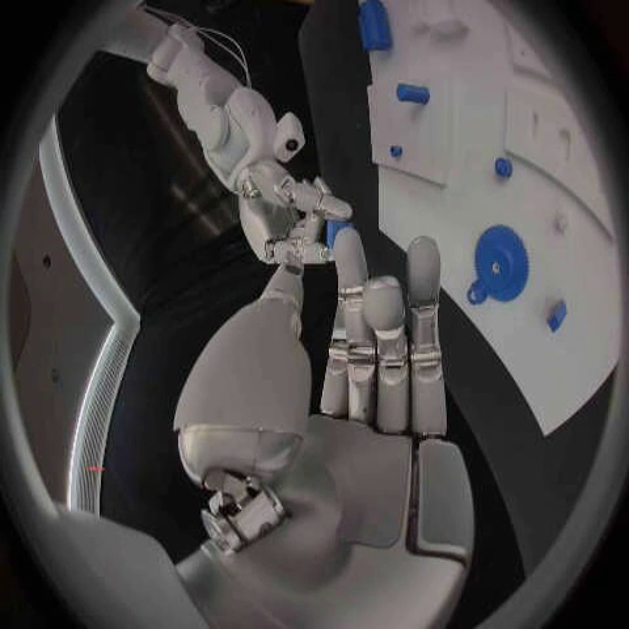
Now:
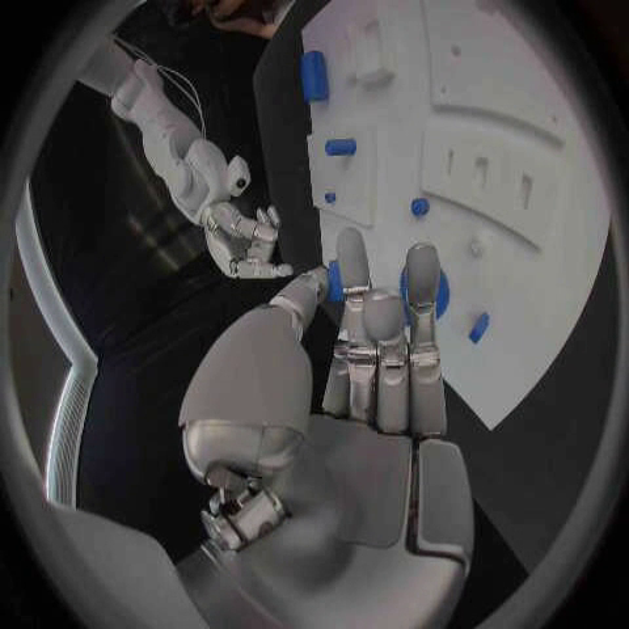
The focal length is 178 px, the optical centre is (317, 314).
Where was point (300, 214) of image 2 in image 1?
[355, 174]
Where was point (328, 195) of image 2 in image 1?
[393, 148]
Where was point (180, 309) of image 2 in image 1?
[221, 274]
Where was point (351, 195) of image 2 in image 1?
[422, 150]
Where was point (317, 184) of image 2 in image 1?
[379, 138]
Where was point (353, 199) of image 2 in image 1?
[424, 154]
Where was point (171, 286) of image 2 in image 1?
[212, 251]
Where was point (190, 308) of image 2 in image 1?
[232, 272]
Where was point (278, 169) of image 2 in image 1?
[329, 128]
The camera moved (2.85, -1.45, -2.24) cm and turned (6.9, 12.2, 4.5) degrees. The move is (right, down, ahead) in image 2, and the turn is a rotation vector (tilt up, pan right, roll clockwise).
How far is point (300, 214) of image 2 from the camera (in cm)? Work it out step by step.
In image 1: (355, 174)
Lens distortion: too large to triangulate
Depth by eye ≈ 39.0 cm
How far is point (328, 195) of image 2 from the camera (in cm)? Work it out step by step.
In image 1: (393, 148)
Lens distortion: too large to triangulate
Depth by eye ≈ 23.6 cm
